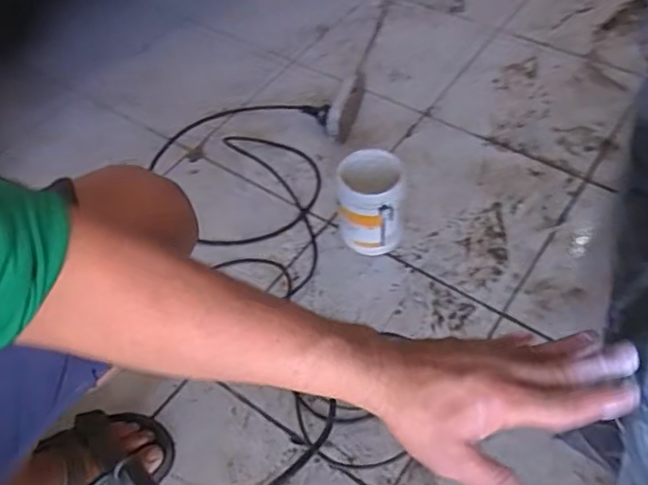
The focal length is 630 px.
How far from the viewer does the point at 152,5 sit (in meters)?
1.358

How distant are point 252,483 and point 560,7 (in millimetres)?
1093

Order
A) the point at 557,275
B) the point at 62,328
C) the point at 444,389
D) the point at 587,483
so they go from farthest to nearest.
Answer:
the point at 557,275
the point at 587,483
the point at 444,389
the point at 62,328

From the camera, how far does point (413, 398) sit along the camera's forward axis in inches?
16.52

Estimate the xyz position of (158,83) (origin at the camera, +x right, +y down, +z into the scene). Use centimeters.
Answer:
(-33.0, -31.7, 124.5)

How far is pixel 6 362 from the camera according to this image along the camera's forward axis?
0.457m

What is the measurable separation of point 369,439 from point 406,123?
0.562 metres

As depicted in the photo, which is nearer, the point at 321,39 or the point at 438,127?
the point at 438,127

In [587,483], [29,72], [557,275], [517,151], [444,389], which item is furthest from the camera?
[29,72]

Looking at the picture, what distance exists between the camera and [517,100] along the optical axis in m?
1.118

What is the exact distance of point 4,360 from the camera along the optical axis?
1.494ft

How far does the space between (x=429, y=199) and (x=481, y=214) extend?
0.274ft

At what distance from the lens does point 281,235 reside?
0.974 meters

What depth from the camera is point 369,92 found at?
114.8cm

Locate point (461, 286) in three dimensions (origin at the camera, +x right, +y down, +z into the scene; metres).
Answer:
(0.197, 0.063, 0.902)

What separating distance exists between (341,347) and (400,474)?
1.309ft

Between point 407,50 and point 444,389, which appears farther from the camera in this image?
point 407,50

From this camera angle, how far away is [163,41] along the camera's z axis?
4.222ft

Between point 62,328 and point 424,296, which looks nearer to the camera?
point 62,328

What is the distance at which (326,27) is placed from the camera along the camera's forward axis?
1.275m

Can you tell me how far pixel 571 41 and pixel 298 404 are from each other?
89.4 centimetres

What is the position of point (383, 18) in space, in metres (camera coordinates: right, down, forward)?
(0.122, -0.464, 1.285)

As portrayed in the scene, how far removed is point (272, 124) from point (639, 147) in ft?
2.095
